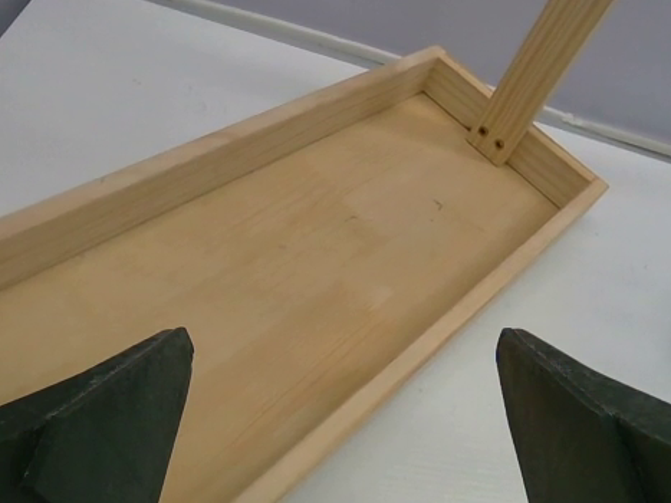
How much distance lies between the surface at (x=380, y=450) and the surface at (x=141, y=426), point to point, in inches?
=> 11.2 inches
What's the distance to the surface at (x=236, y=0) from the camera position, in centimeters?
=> 66.4 centimeters
